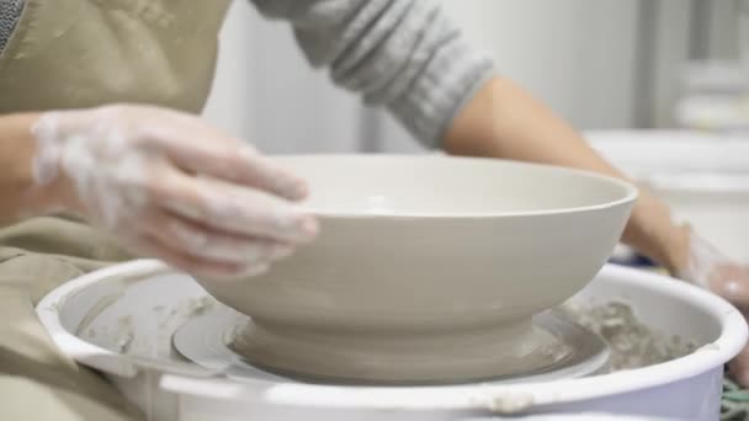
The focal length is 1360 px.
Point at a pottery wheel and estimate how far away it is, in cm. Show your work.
Pixel: (232, 324)
Endpoints: (173, 342), (605, 357)
Size in the image = √((605 - 173)² + (357 - 342)²) = 432 px
True size ≈ 28.5 cm
Distance from the camera = focal length · true size / size in the image = 1360 · 28.5 / 432 = 89.7 cm
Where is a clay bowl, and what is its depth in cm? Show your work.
Pixel: (428, 270)
Endpoints: (224, 303), (627, 214)
Size in the image = √((627 - 224)² + (303 - 214)²) = 413 px
True size ≈ 24.2 cm
Distance from the camera = focal length · true size / size in the image = 1360 · 24.2 / 413 = 79.7 cm
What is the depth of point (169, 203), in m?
0.675
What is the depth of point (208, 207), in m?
0.667
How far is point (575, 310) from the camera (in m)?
1.016
